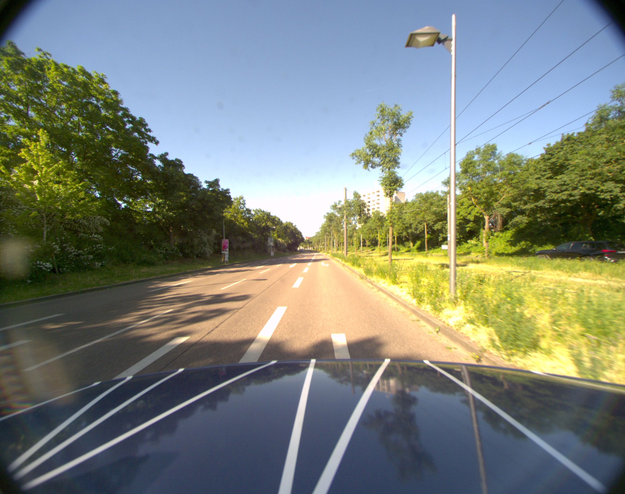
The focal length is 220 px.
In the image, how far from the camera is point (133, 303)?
7.66m

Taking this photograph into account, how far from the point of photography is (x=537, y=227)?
30494mm

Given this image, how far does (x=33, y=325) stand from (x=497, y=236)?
47.6 m

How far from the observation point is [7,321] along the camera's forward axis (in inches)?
240

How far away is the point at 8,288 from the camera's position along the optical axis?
9.26 meters

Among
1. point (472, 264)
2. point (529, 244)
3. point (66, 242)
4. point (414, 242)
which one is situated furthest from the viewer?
point (414, 242)

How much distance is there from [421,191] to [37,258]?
34.0m

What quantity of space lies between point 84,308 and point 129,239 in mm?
14340

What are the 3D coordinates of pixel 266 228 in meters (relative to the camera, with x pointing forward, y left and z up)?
(43.96, 9.50, 4.25)

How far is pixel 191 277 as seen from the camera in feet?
49.6

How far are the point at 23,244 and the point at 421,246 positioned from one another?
60.0 m

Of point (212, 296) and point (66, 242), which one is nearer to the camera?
point (212, 296)

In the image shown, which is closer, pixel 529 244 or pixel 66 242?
pixel 66 242

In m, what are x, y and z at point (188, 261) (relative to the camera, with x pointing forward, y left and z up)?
(23.39, 13.30, -1.31)

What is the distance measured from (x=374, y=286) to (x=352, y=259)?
1010 centimetres

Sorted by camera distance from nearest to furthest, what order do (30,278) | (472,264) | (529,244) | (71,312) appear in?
(71,312)
(30,278)
(472,264)
(529,244)

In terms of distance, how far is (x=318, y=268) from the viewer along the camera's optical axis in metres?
18.2

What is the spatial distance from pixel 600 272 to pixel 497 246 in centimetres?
2789

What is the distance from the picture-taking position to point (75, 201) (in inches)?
465

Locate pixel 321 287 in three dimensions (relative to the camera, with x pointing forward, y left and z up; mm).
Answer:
(9481, -339, -1622)

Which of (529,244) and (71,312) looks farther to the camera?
(529,244)

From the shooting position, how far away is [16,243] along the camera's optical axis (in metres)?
10.3

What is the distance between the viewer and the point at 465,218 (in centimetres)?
3610
